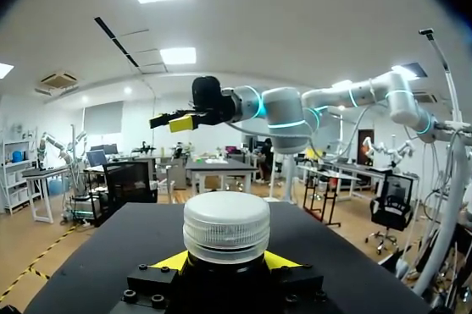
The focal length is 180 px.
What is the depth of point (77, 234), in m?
1.715
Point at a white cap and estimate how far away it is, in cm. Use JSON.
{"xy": [225, 223], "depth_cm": 7.8}
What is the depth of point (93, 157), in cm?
196.1
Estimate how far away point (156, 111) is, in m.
4.214
